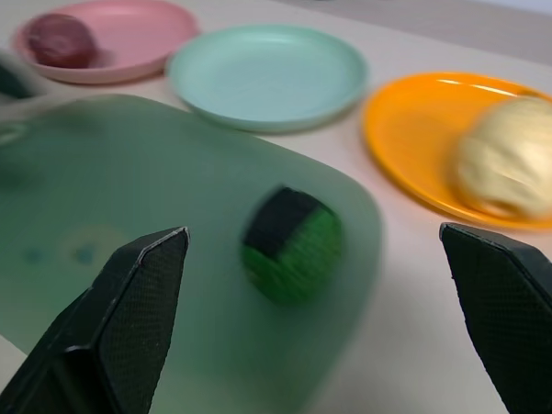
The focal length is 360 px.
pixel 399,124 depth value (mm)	323
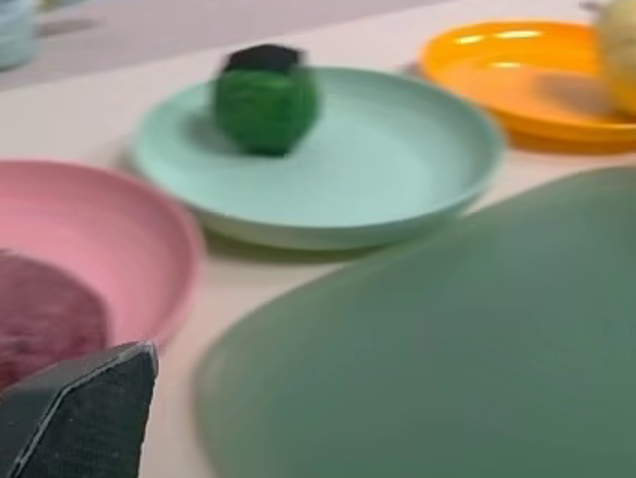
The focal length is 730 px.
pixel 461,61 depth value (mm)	534
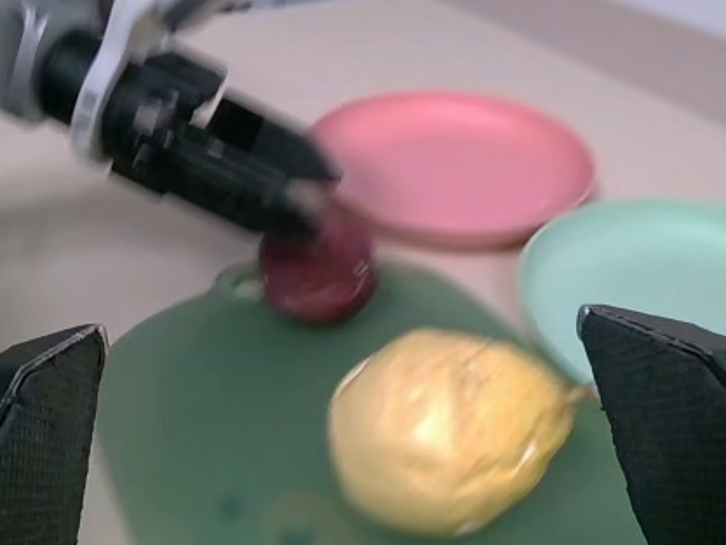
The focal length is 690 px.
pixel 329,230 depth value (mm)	331
